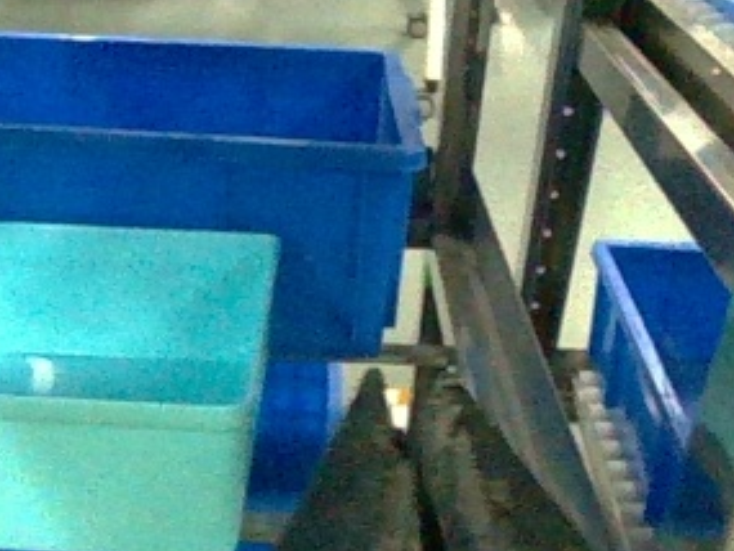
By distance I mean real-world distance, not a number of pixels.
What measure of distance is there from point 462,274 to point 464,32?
8.57 inches

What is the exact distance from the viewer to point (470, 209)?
0.997m

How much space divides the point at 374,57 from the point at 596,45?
24.0 cm

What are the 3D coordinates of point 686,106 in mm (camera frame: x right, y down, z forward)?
(216, -115, 714)

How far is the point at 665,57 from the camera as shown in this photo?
0.854m

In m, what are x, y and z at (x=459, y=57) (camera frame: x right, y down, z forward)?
(0.084, -0.197, 0.934)

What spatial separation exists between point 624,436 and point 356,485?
3.715ft

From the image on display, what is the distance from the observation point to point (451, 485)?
0.084 metres

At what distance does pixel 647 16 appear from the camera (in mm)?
888

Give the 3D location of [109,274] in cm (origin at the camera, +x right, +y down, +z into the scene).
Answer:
(-18.5, -0.2, 75.3)

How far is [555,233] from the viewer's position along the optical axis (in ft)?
3.447

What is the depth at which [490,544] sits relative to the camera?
0.252ft

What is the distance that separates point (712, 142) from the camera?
646mm

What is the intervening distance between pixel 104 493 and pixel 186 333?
0.217m

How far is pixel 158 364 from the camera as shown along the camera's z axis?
77.4cm

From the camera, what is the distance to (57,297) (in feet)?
2.493
